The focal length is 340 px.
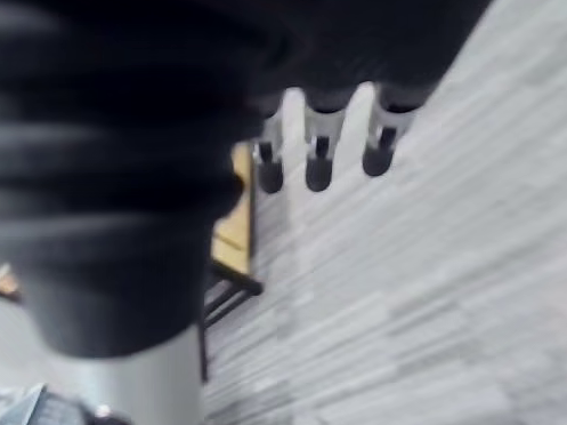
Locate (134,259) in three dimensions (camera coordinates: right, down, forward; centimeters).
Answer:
(-2.8, 0.9, 6.3)

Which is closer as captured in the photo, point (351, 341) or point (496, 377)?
point (496, 377)

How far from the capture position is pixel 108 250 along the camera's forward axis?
0.196 ft

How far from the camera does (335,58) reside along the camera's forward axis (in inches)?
3.19

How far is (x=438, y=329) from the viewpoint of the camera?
66.7cm

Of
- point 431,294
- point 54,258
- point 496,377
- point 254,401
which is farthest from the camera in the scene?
point 254,401

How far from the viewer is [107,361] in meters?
0.076

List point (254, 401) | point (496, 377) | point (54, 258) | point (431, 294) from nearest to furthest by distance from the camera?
point (54, 258) < point (496, 377) < point (431, 294) < point (254, 401)

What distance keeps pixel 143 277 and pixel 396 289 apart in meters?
0.779

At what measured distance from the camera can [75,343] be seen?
0.248ft

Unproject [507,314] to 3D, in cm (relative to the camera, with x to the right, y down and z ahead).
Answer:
(38.4, 17.6, 60.1)

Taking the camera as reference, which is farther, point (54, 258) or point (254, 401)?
point (254, 401)

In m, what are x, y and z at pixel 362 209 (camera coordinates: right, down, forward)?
(0.220, -0.007, 0.979)

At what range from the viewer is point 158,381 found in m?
0.091

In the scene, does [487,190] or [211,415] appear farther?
[211,415]

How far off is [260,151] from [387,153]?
65 millimetres

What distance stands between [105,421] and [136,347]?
36mm

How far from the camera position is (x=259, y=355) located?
3.232 feet

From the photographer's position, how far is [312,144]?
6.63 inches

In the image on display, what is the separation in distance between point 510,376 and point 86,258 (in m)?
0.681

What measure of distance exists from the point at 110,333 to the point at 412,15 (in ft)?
0.319

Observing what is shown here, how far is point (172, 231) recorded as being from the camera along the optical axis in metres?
0.064

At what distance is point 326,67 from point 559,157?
0.784m
